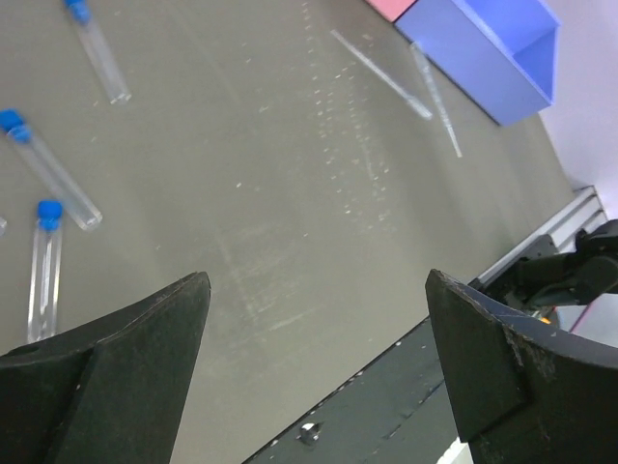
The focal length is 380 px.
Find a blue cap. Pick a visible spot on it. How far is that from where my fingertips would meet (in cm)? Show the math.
Where the fingertips would meet: at (316, 281), depth ≈ 14.9 cm
Blue cap: at (50, 208), depth ≈ 23.3 cm
Forward = object depth - fingertip depth = 23.3 - 14.9 = 8.4 cm
Right of the fingertips ≈ -16.5 cm
Down from the fingertips ≈ -3.4 cm
Straight-line distance = √(forward² + right² + down²) = √(8.4² + (-16.5)² + (-3.4)²) = 18.8 cm
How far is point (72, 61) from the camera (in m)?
0.267
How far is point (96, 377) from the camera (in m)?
0.075
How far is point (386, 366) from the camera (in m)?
0.351
